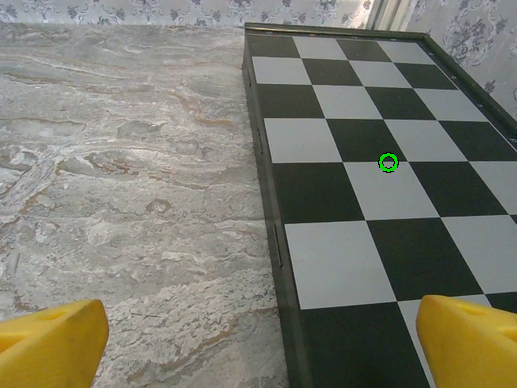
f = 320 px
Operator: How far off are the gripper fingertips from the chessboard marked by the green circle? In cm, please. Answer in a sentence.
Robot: The fingertips are 12.5 cm from the chessboard marked by the green circle.
